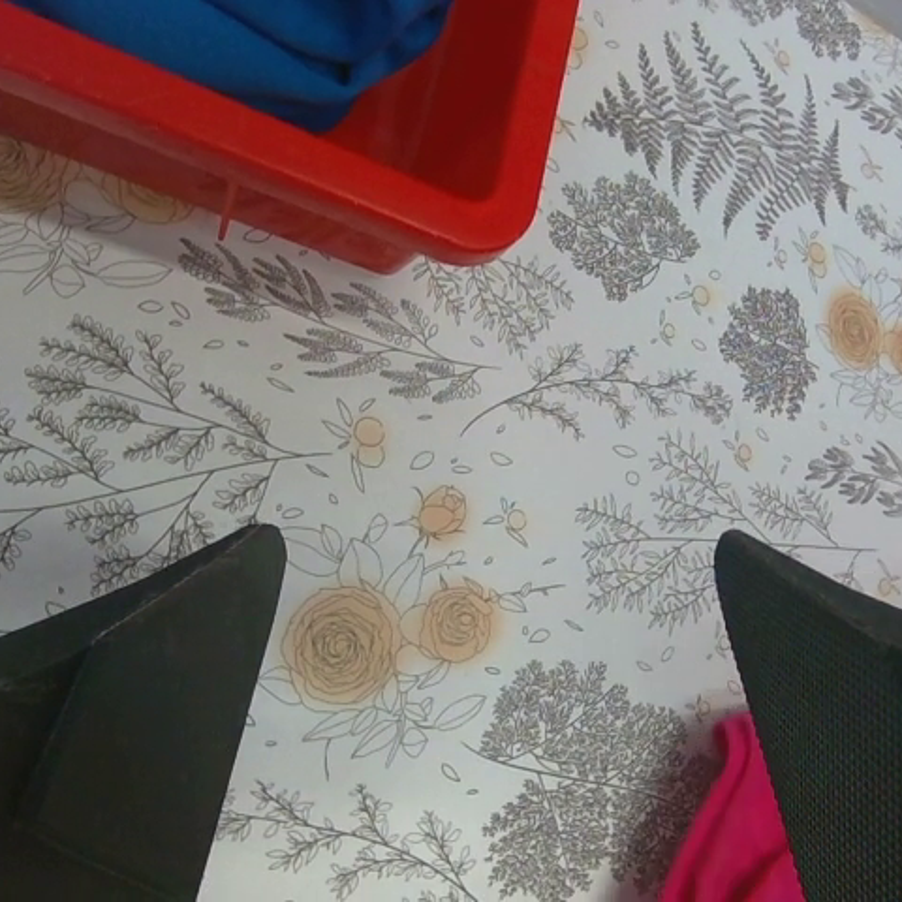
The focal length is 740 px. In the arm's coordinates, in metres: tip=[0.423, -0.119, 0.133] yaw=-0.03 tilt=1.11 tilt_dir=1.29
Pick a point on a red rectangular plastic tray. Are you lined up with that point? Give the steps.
Red rectangular plastic tray: pixel (200, 145)
Where the gripper would land if it went straight down: (345, 561)
Offset right in the picture ≈ -0.060 m
Offset up in the picture ≈ 0.089 m
Picture right, in the arm's axes = (cos(yaw), sin(yaw)) = (cos(-0.03), sin(-0.03)) = (1.000, -0.030)
Picture up, in the arm's axes = (-sin(yaw), cos(yaw)) = (0.030, 1.000)
Move = offset right × picture right + offset up × picture up = -0.060 × (1.000, -0.030) + 0.089 × (0.030, 1.000) = (-0.057, 0.091) m
Target = tip + move = (0.423, -0.119) + (-0.057, 0.091) = (0.366, -0.028) m
Distance to move = √((-0.057)² + 0.091²) = 0.107 m
Lined up (within 0.02 m)? 0.107 ≥ 0.02, so no
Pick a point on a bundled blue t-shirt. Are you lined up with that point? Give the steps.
Bundled blue t-shirt: pixel (295, 61)
Where the gripper would land if it went straight down: (345, 561)
Offset right in the picture ≈ -0.037 m
Offset up in the picture ≈ 0.134 m
Picture right, in the arm's axes = (cos(yaw), sin(yaw)) = (cos(-0.03), sin(-0.03)) = (1.000, -0.030)
Picture up, in the arm's axes = (-sin(yaw), cos(yaw)) = (0.030, 1.000)
Move = offset right × picture right + offset up × picture up = -0.037 × (1.000, -0.030) + 0.134 × (0.030, 1.000) = (-0.033, 0.135) m
Target = tip + move = (0.423, -0.119) + (-0.033, 0.135) = (0.390, 0.016) m
Distance to move = √((-0.033)² + 0.135²) = 0.139 m
Lined up (within 0.02 m)? 0.139 ≥ 0.02, so no
